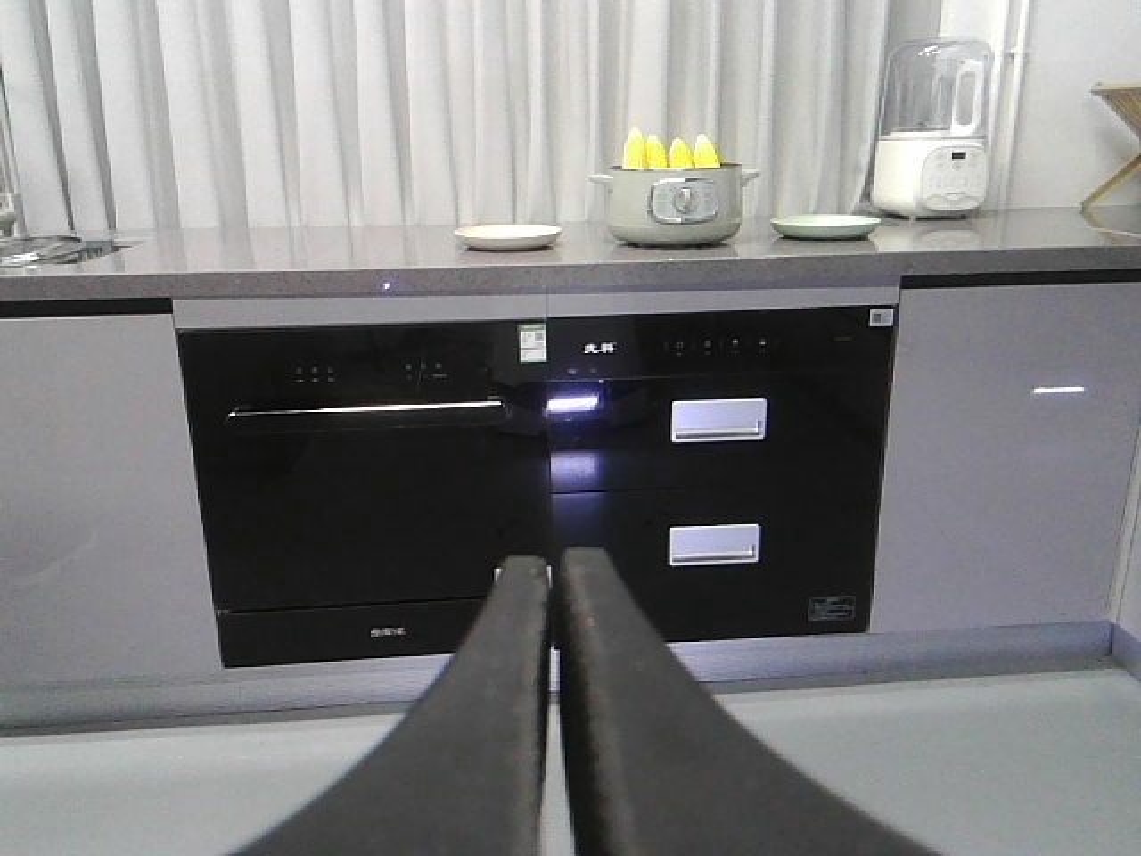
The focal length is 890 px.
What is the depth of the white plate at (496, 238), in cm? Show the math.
True span ≈ 16.8 cm
Opposite edges: (459, 238), (555, 238)
Span in pixels = 555 - 459 = 96 px
Depth = focal length · true span / span in pixels = 890 · 16.8 / 96 = 155.8 cm
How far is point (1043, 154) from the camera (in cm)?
202.8
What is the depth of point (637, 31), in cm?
188.5
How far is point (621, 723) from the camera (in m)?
0.078
